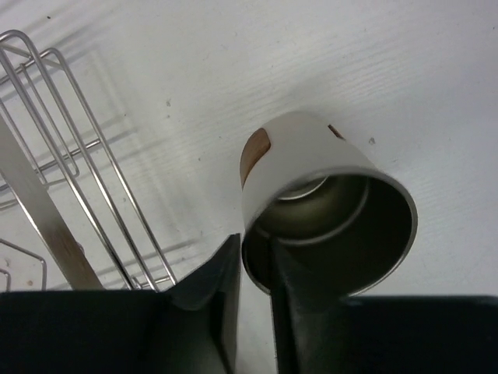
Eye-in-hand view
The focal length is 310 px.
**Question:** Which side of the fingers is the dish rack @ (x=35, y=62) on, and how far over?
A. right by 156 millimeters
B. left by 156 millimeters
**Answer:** B. left by 156 millimeters

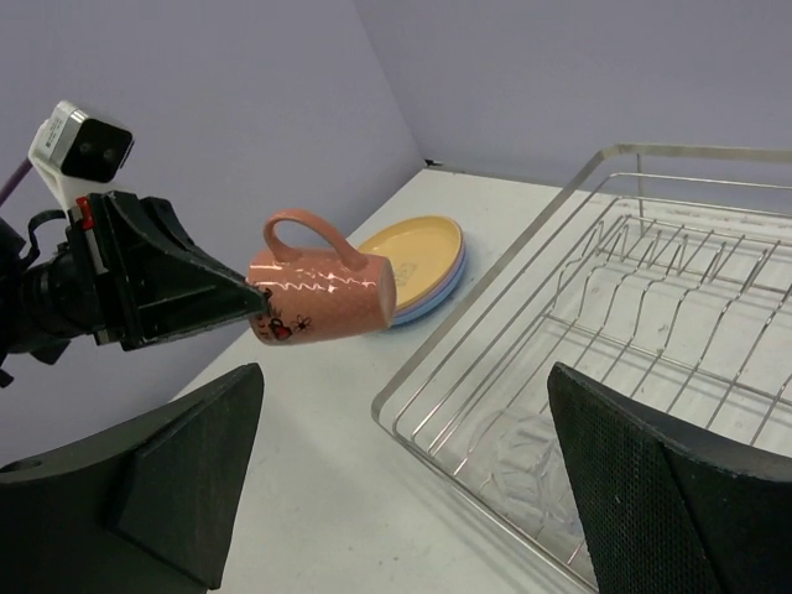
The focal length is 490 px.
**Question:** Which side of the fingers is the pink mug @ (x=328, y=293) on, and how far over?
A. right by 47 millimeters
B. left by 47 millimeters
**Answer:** B. left by 47 millimeters

